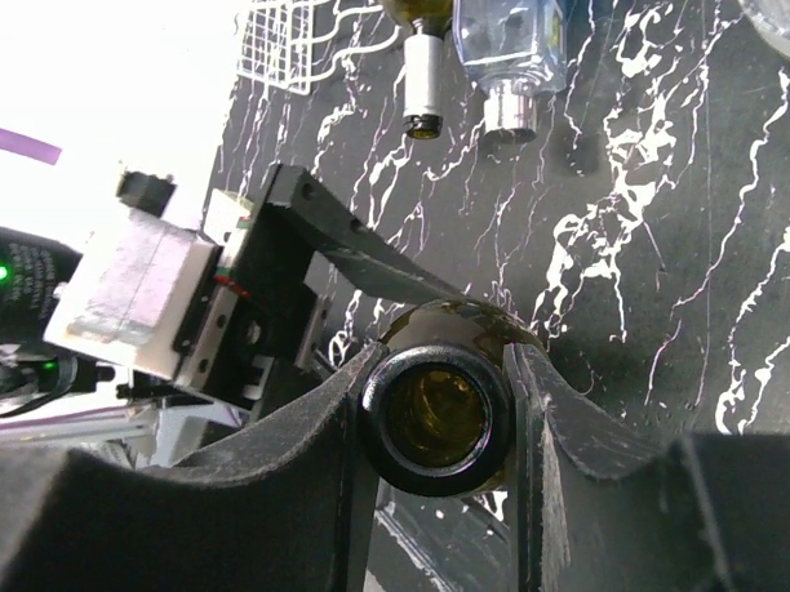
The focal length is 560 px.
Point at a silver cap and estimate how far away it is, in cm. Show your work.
Position in the image: (510, 107)
Opposite edges: (485, 113), (535, 118)
Apparent size = √((535 − 485)² + (118 − 113)²) = 50 px
True size ≈ 3.1 cm
Distance = focal length × true size / apparent size = 560 × 3.1 / 50 = 34.7 cm
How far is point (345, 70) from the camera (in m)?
0.554
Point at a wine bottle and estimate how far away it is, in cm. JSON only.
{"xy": [426, 17], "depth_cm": 40.3}
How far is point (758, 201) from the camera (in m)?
0.293
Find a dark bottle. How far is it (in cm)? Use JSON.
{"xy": [438, 417], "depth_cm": 12.1}
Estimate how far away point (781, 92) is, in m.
0.289
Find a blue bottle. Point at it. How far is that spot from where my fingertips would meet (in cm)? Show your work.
Where the fingertips would meet: pixel (448, 354), depth ≈ 14.9 cm
Blue bottle: pixel (510, 4), depth ≈ 33.1 cm
Ahead = object depth − fingertip depth = 33.1 − 14.9 = 18.2 cm
Right of the fingertips ≈ 2.7 cm
Down from the fingertips ≈ -18.6 cm
Straight-line distance = √(ahead² + right² + down²) = √(18.2² + 2.7² + (-18.6)²) = 26.2 cm
